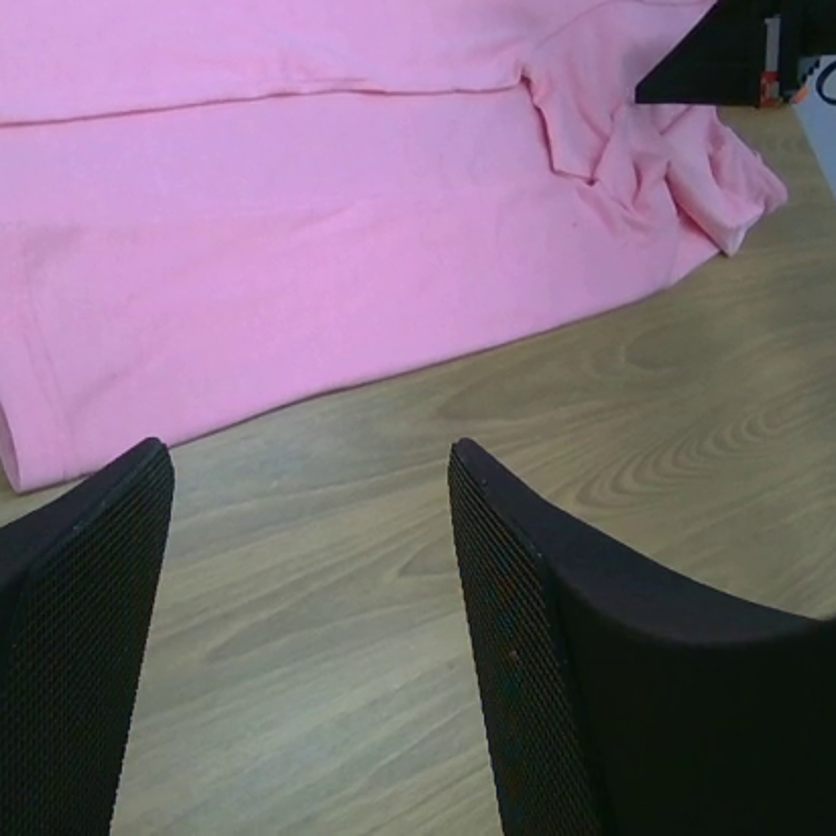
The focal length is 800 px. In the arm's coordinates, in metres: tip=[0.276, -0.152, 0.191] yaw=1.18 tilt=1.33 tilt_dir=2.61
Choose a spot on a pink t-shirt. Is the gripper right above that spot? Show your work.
Pink t-shirt: at (226, 184)
Going straight down, the gripper lands at: (82, 570)
Offset right in the image ≈ 0.046 m
Offset up in the image ≈ 0.183 m
Image right, in the arm's axes = (cos(yaw), sin(yaw)) = (cos(1.18), sin(1.18)) = (0.381, 0.925)
Image up, in the arm's axes = (-sin(yaw), cos(yaw)) = (-0.925, 0.381)
Move = offset right × image right + offset up × image up = 0.046 × (0.381, 0.925) + 0.183 × (-0.925, 0.381) = (-0.152, 0.112) m
New position = tip + move = (0.276, -0.152) + (-0.152, 0.112) = (0.124, -0.040) m
Length of the move = √((-0.152)² + 0.112²) = 0.189 m
Lined up (within 0.02 m)? 0.189 ≥ 0.02, so no
